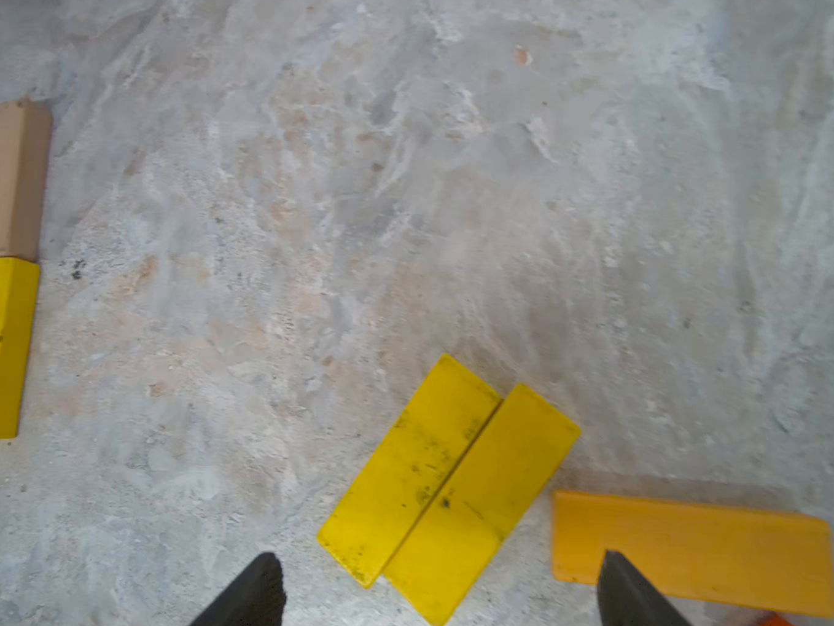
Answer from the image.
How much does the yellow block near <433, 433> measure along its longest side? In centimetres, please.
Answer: Roughly 8.9 cm.
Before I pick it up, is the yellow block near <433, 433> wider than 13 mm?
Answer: Yes.
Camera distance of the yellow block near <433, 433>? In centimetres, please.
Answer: I'd say 17.0 cm.
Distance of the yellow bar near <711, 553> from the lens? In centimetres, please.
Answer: Its depth is about 14.5 cm.
